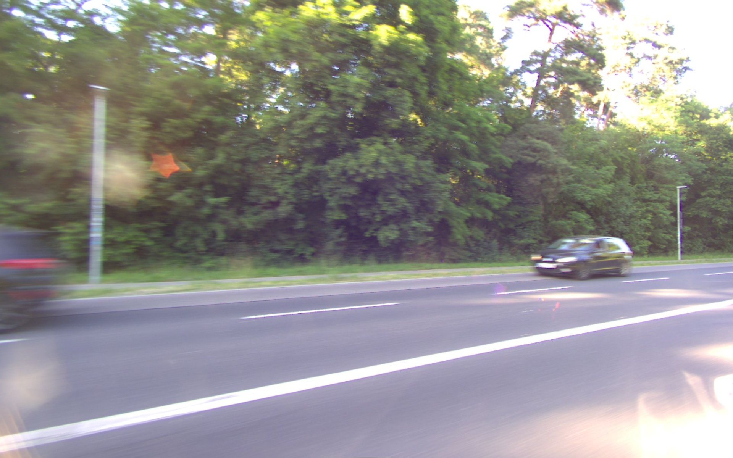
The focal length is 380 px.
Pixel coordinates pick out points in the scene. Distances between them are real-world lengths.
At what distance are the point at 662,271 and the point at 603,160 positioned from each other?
50.4 ft

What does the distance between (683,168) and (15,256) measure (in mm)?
42220

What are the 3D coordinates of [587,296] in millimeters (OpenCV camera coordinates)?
(5380, 1528, 9257)

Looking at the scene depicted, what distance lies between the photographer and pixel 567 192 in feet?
83.7

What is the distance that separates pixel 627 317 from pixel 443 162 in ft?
53.8

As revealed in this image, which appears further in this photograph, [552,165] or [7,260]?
[552,165]

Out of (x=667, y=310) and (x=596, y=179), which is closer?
(x=667, y=310)

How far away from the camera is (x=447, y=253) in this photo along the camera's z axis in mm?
20217

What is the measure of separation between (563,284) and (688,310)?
132 inches

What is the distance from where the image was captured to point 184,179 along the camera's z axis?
14735mm

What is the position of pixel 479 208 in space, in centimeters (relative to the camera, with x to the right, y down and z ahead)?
(625, -124, 2131)

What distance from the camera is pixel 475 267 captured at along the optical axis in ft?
51.8

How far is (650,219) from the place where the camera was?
102ft

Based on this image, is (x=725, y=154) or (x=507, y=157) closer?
(x=507, y=157)

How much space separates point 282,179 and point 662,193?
33670 millimetres

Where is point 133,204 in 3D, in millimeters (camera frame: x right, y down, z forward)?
(-8431, -924, 13444)

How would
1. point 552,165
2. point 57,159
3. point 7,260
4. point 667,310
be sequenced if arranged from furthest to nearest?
point 552,165 > point 57,159 > point 667,310 > point 7,260

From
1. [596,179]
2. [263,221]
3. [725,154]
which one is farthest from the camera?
[725,154]

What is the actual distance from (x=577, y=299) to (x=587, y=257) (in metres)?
5.35

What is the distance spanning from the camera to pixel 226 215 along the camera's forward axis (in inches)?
581

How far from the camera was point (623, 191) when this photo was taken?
28.9m

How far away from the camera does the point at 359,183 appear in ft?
54.4

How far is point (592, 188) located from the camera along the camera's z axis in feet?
83.8
